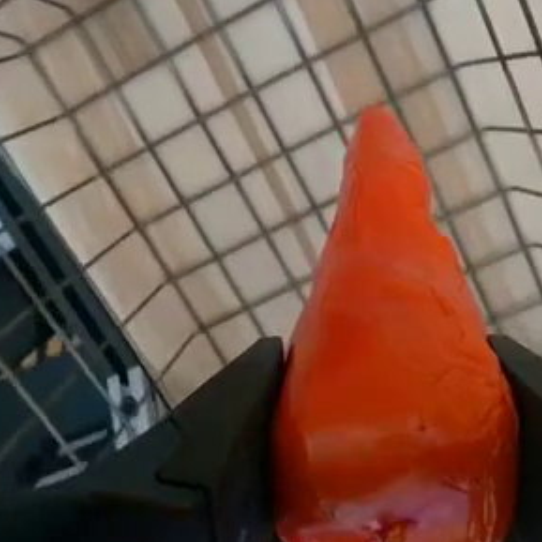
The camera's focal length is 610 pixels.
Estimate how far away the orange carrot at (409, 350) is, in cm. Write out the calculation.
Physical span ≈ 3.2 cm
Opposite edges: (289, 350), (492, 350)
Span in the image = 492 − 289 = 203 px
Depth = focal length × physical span ÷ span in the image = 610 × 3.2 ÷ 203 = 9.6 cm
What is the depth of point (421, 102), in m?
0.252
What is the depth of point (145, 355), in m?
0.296
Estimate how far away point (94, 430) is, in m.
0.309
